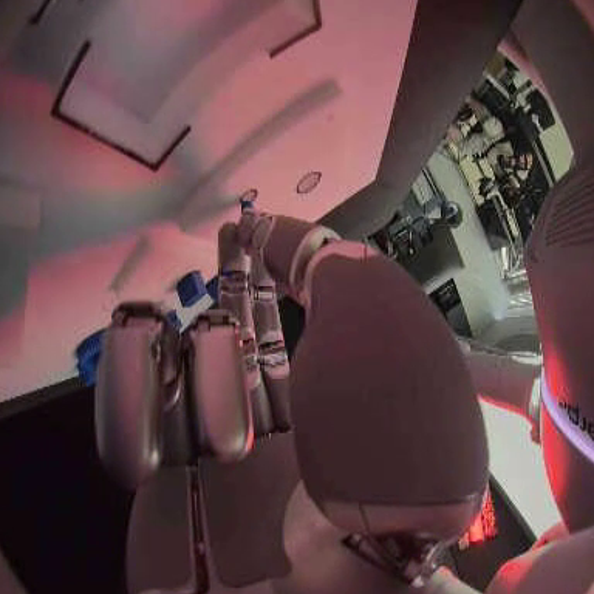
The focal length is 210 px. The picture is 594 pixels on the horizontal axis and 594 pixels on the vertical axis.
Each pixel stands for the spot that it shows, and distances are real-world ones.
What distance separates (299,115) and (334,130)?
0.122 feet

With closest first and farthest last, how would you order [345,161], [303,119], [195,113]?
1. [195,113]
2. [303,119]
3. [345,161]

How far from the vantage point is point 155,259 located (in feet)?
0.40

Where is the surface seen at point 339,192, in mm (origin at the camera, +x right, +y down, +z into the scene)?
(45, -90, 210)

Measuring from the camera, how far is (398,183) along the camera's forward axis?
306mm

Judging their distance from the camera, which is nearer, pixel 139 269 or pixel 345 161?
pixel 139 269

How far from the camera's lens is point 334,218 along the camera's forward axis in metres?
0.29

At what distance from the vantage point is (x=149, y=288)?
0.14 meters

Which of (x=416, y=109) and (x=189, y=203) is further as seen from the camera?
(x=416, y=109)

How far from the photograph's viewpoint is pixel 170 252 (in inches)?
5.04

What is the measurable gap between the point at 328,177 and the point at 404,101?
0.08 meters

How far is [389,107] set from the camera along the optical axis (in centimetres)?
12.1

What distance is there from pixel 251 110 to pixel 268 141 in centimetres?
1.8

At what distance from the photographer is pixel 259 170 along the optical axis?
4.35 inches

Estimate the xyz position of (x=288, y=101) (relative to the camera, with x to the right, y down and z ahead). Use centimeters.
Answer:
(-0.5, -7.5, 8.3)

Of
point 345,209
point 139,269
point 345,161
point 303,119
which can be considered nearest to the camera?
point 303,119

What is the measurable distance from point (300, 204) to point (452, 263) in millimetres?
1488

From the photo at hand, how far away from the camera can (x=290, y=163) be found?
0.12 m

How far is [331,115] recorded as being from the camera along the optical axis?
10.5 centimetres

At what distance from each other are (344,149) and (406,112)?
0.07 metres

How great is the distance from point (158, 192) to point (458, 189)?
9.782 ft

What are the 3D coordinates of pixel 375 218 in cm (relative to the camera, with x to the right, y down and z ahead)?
(17.4, -14.2, 43.8)

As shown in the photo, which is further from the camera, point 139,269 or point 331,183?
point 331,183
